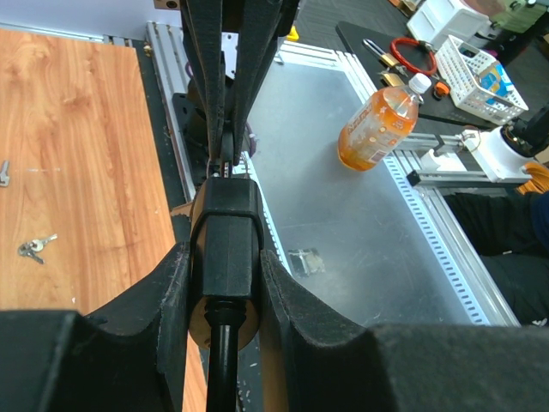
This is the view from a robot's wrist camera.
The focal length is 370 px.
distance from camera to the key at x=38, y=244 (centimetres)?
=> 44.7 centimetres.
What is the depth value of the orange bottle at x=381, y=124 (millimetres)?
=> 646 millimetres.
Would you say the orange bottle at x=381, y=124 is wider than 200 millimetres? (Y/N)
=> N.
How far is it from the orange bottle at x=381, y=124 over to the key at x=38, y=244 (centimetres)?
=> 57.0 centimetres.
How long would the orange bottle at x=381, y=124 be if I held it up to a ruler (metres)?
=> 0.206 metres.
